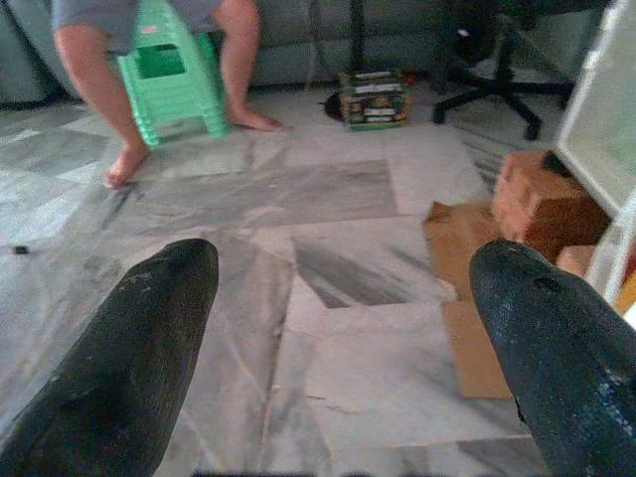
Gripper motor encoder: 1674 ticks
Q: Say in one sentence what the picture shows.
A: The picture shows an indoor tiled floor seen between two dark gripper fingers, with a seated person's bare legs in the background and cardboard and brick-like blocks on the right.
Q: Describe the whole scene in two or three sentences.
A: A floor of grey and white marble-look tiles stretches away between two dark gripper fingers. At the back, a barefoot person sits on a plastic stool, with a small box and the wheeled base of a chair further right. Reddish-brown blocks and flat pieces of brown cardboard lie on the right side.
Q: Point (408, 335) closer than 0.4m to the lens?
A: No
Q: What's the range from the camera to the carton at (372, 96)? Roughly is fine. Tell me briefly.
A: The carton at (372, 96) sits about 1.41m away.
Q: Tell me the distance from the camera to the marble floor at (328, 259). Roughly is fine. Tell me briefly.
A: Depth: 1.06m.
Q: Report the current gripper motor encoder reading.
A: 1674 ticks
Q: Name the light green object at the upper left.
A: It is a plastic stool.
